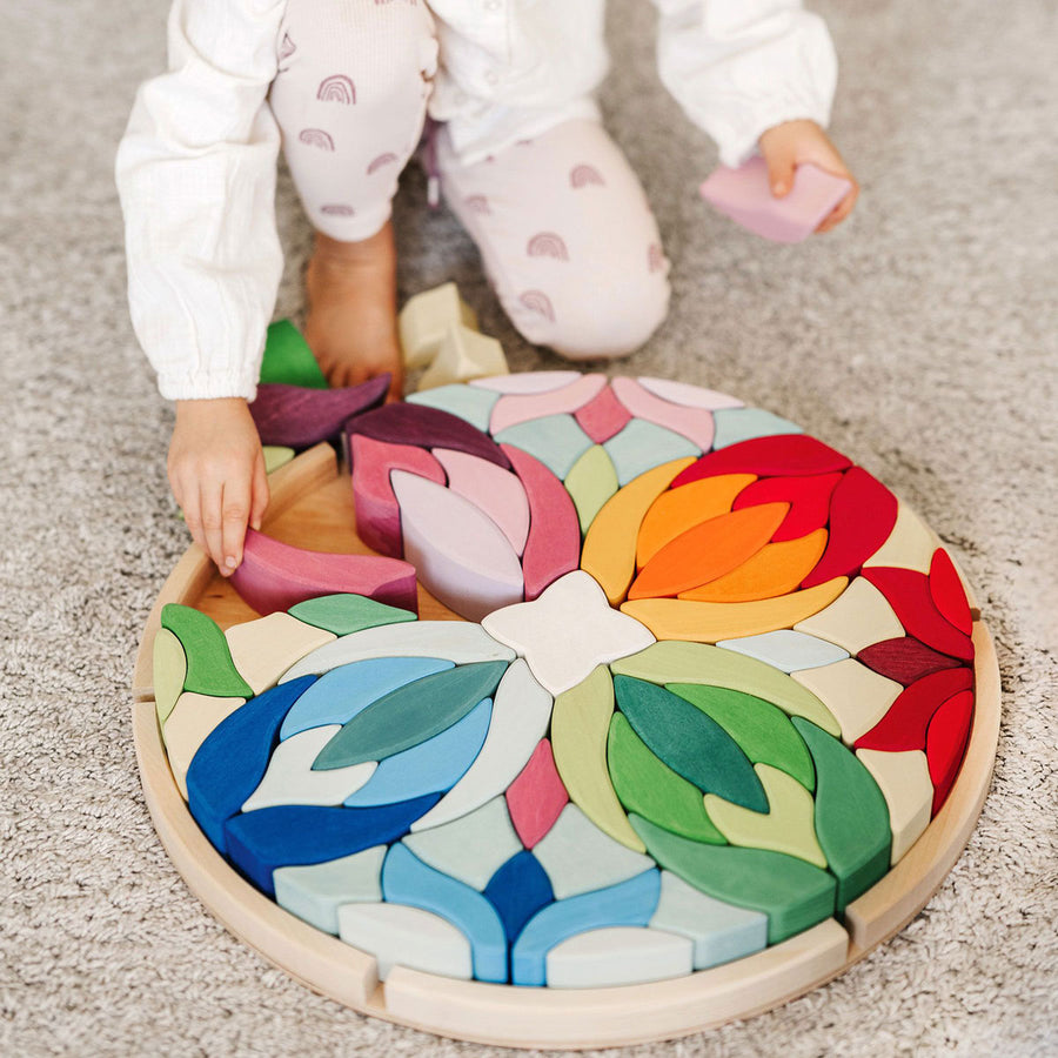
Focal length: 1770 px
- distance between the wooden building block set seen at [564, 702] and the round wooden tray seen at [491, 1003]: 174mm
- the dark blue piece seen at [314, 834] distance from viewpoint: 908mm
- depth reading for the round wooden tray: 870mm
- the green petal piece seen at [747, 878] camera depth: 891mm
